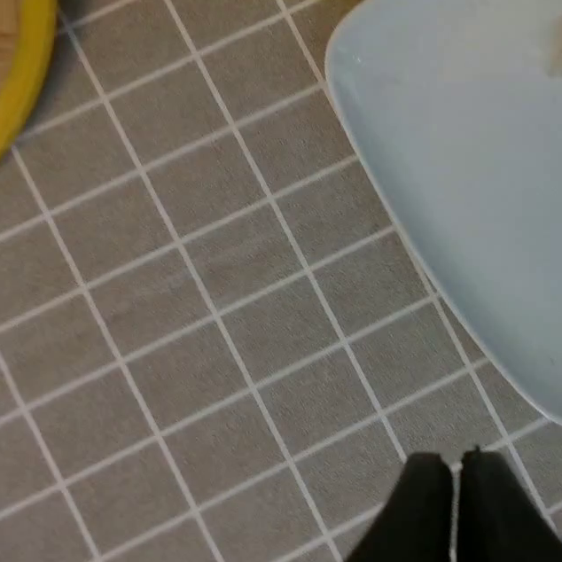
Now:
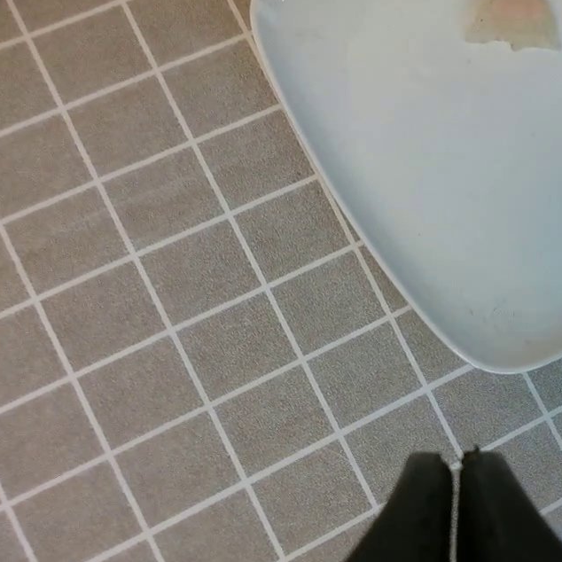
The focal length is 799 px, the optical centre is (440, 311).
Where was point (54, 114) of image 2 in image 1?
[133, 176]
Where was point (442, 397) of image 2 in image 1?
[523, 448]
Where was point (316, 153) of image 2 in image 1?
[392, 203]
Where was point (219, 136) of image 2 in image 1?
[296, 191]
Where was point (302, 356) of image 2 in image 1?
[381, 410]
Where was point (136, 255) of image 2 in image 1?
[217, 315]
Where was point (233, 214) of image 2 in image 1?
[312, 270]
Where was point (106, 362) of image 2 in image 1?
[191, 421]
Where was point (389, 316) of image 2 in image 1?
[468, 367]
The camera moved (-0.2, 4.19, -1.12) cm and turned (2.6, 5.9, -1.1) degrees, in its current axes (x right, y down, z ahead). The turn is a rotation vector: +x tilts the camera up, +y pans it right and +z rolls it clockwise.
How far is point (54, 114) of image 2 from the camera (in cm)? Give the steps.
In image 1: (133, 176)
Lens distortion: small
Without the rotation = (133, 176) rotated by (-2.6, -5.9, 1.1) degrees = (39, 201)
Disparity in y = 201 − 114 = 87 px
Pixels from centre = 201 − 311 = -110 px
Depth = (focal length × move down − pixels from centre × move ahead) / disparity = (799 × 4.19 − (-110) × (-1.12)) / 87 = (3347.81 − 123.2) / 87 = 3224.61 / 87 = 37.1 cm
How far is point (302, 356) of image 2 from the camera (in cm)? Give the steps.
In image 1: (381, 410)
Lens distortion: small
Without the rotation = (381, 410) rotated by (-2.6, -5.9, 1.1) degrees = (294, 447)
Disparity in y = 447 − 356 = 91 px
Pixels from centre = 447 − 311 = 136 px
Depth = (focal length × move down − pixels from centre × move ahead) / disparity = (799 × 4.19 − 136 × (-1.12)) / 91 = (3347.81 − (-152.32)) / 91 = 3500.13 / 91 = 38.5 cm
